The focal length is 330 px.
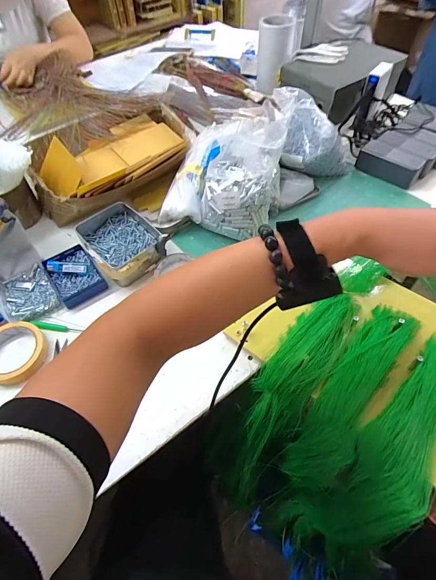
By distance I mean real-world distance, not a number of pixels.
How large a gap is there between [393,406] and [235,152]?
0.493 meters

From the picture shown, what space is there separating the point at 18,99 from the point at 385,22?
223.7cm

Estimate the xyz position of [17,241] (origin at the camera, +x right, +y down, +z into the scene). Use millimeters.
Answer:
(-381, -92, 625)

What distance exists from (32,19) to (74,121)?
67.8 cm

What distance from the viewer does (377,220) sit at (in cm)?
28.6

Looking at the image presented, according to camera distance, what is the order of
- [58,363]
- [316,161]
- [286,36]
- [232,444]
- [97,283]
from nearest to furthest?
[58,363]
[232,444]
[97,283]
[316,161]
[286,36]

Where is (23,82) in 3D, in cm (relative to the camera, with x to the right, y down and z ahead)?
(-59.0, -63.2, 100.4)

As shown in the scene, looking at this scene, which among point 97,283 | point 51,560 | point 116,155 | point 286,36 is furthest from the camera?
point 286,36

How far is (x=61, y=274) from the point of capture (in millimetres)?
609

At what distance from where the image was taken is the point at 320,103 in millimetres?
815

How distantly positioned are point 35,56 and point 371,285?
1210 millimetres

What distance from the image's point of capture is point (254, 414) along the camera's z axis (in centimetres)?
48.9

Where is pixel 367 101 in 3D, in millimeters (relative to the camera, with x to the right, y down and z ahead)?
(347, -438, 765)

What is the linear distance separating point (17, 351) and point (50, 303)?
9.2 centimetres

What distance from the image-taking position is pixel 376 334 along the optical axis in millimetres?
458

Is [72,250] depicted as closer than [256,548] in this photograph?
Yes

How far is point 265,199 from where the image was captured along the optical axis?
587 millimetres

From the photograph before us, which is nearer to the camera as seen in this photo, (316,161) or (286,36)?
(316,161)

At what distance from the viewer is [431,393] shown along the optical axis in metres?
0.409

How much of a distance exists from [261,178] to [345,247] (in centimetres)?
34.0

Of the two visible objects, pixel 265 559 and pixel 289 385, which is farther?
pixel 265 559

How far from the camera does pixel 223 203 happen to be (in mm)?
569

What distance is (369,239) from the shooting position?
291 millimetres
